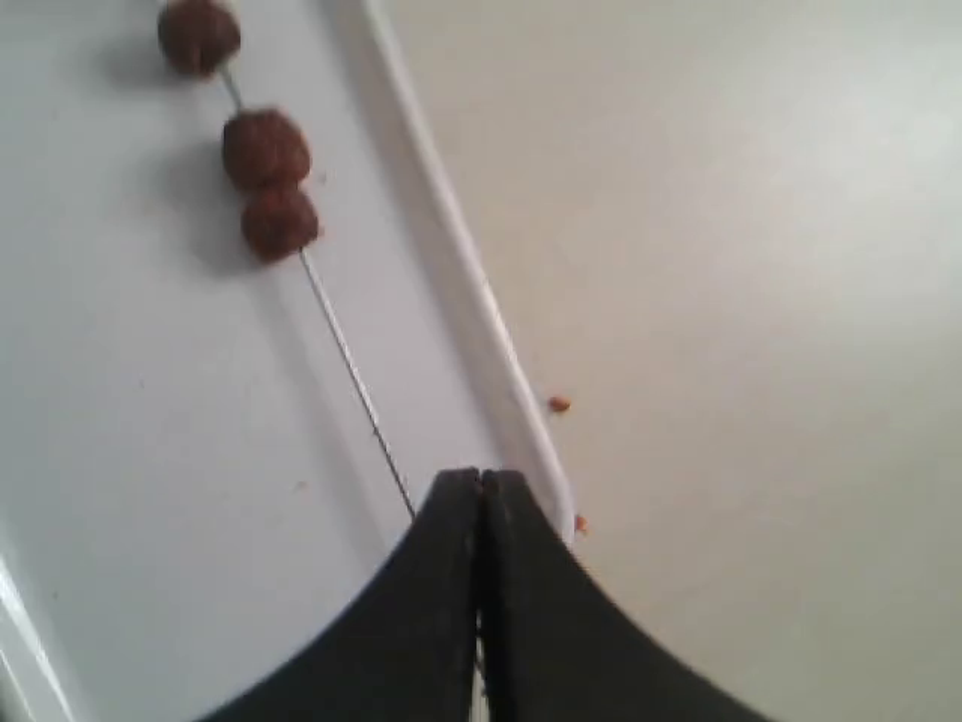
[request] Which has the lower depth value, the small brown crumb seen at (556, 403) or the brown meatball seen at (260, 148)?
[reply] the brown meatball
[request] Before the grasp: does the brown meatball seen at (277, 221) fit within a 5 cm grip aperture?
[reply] yes
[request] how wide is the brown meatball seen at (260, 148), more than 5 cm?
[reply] no
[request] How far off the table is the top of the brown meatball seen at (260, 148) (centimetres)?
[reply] 2.2 cm
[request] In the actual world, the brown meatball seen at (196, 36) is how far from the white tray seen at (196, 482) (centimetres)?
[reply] 15.3 cm
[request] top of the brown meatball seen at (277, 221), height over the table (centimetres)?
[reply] 1.8 cm
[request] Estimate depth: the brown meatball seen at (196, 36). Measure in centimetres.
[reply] 25.6 cm
